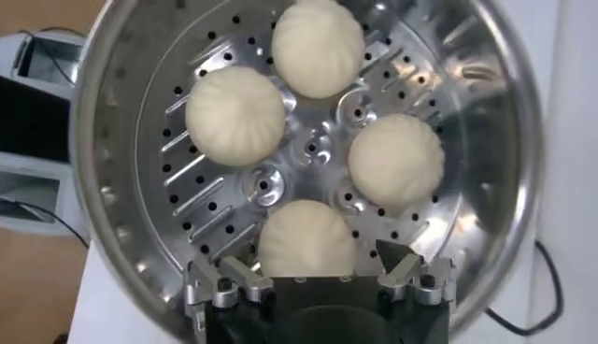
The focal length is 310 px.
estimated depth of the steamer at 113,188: 19 centimetres.
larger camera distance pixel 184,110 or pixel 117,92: Pixel 184,110.
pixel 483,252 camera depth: 21 centimetres.
